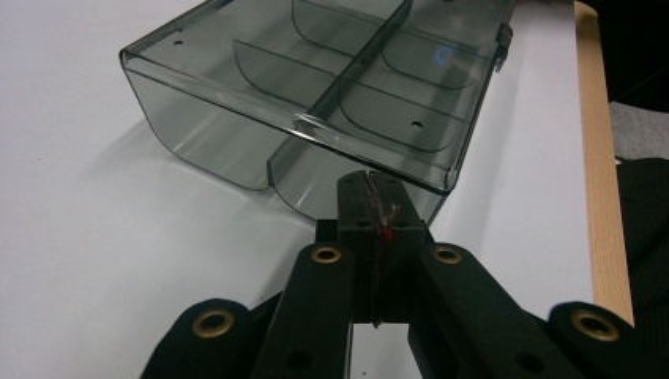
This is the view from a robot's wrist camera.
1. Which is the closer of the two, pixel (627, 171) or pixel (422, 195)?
pixel (422, 195)
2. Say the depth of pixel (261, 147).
I'd estimate 11.8cm.
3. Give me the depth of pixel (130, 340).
Approximately 10.8cm.
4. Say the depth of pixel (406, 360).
Roughly 11.0cm from the viewpoint.
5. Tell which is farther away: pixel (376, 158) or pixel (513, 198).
Pixel (513, 198) is more distant.
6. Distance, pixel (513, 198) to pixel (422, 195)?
I get 8.1cm.
